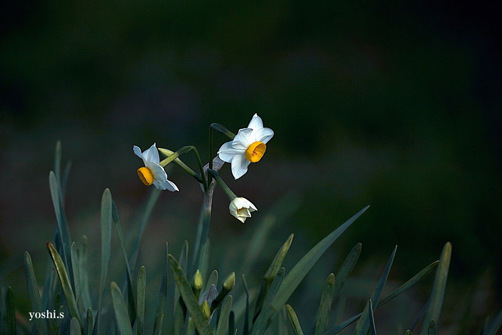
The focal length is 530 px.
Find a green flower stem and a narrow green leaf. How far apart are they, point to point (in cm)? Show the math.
Green flower stem: at (204, 231), depth ~ 29.3 cm
Narrow green leaf: at (127, 268), depth ~ 32.0 cm
Offset across the image ~ 5.4 cm
Depth offset = 32.0 - 29.3 = 2.7 cm
Total distance = sqrt(offset across the image**2 + depth offset**2) = sqrt(5.4**2 + 2.7**2) = 6.0 cm
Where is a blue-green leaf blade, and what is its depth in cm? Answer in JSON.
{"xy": [309, 263], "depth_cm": 30.0}
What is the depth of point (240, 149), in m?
0.292
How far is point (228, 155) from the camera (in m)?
0.291
